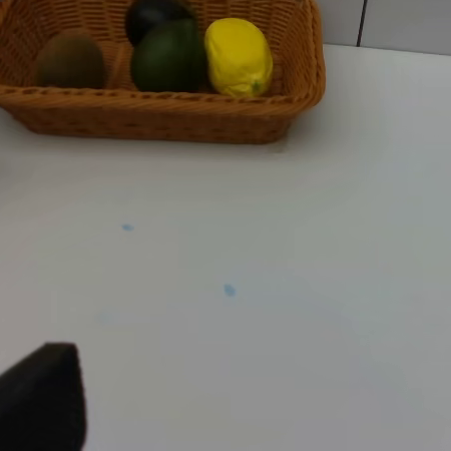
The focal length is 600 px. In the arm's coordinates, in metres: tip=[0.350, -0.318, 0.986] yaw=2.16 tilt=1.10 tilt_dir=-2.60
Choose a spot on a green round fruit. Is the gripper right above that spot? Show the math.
Green round fruit: pixel (168, 62)
Spot straight below the gripper: below the image
Error right in the image ≈ -0.090 m
Error up in the image ≈ 0.385 m
Image right, in the arm's axes = (cos(yaw), sin(yaw)) = (cos(2.16), sin(2.16)) = (-0.556, 0.831)
Image up, in the arm's axes = (-sin(yaw), cos(yaw)) = (-0.831, -0.556)
Move = error right × image right + error up × image up = -0.090 × (-0.556, 0.831) + 0.385 × (-0.831, -0.556) = (-0.270, -0.289) m
Goal = tip + move = (0.350, -0.318) + (-0.270, -0.289) = (0.080, -0.607) m
Length of the move = √((-0.270)² + (-0.289)²) = 0.396 m
Lined up (within 0.02 m)? 0.396 ≥ 0.02, so no
